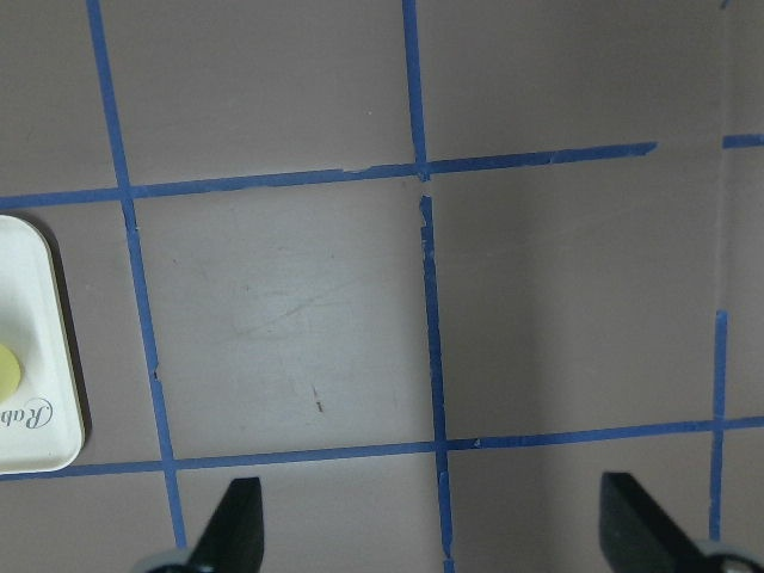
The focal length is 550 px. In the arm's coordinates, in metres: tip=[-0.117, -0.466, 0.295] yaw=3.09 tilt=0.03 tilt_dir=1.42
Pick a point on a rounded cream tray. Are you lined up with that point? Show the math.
Rounded cream tray: at (42, 300)
Where the gripper would land: (404, 304)
Gap right in the picture ≈ -0.301 m
Gap up in the picture ≈ 0.009 m
Picture right, in the arm's axes = (cos(yaw), sin(yaw)) = (cos(3.09), sin(3.09)) = (-0.999, 0.052)
Picture up, in the arm's axes = (-sin(yaw), cos(yaw)) = (-0.052, -0.999)
Move = gap right × picture right + gap up × picture up = -0.301 × (-0.999, 0.052) + 0.009 × (-0.052, -0.999) = (0.300, -0.025) m
New position = tip + move = (-0.117, -0.466) + (0.300, -0.025) = (0.183, -0.491) m
Length of the move = √(0.300² + (-0.025)²) = 0.301 m
Lined up (within 0.02 m)? 0.301 ≥ 0.02, so no
